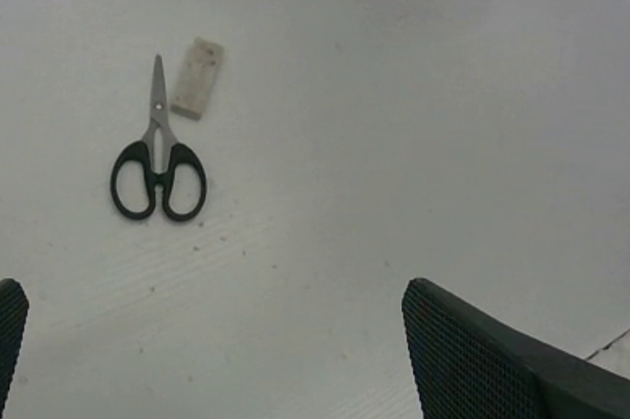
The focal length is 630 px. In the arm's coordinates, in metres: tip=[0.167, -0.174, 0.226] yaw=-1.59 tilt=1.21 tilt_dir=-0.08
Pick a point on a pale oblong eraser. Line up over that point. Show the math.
Pale oblong eraser: pixel (204, 59)
Where the gripper would land: (153, 401)
Error right in the picture ≈ 0.022 m
Error up in the picture ≈ 0.217 m
Picture right, in the arm's axes = (cos(yaw), sin(yaw)) = (cos(-1.59), sin(-1.59)) = (-0.019, -1.000)
Picture up, in the arm's axes = (-sin(yaw), cos(yaw)) = (1.000, -0.019)
Move = error right · picture right + error up · picture up = 0.022 · (-0.019, -1.000) + 0.217 · (1.000, -0.019) = (0.217, -0.026) m
Goal = tip + move = (0.167, -0.174) + (0.217, -0.026) = (0.384, -0.200) m
Distance to move = √(0.217² + (-0.026)²) = 0.219 m
Lined up already (within 0.02 m)? 0.219 ≥ 0.02, so no
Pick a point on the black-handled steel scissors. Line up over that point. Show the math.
Black-handled steel scissors: pixel (178, 156)
Where the gripper would land: (153, 401)
Error right in the picture ≈ 0.008 m
Error up in the picture ≈ 0.148 m
Picture right, in the arm's axes = (cos(yaw), sin(yaw)) = (cos(-1.59), sin(-1.59)) = (-0.019, -1.000)
Picture up, in the arm's axes = (-sin(yaw), cos(yaw)) = (1.000, -0.019)
Move = error right · picture right + error up · picture up = 0.008 · (-0.019, -1.000) + 0.148 · (1.000, -0.019) = (0.148, -0.011) m
Goal = tip + move = (0.167, -0.174) + (0.148, -0.011) = (0.315, -0.185) m
Distance to move = √(0.148² + (-0.011)²) = 0.148 m
Lined up already (within 0.02 m)? 0.148 ≥ 0.02, so no
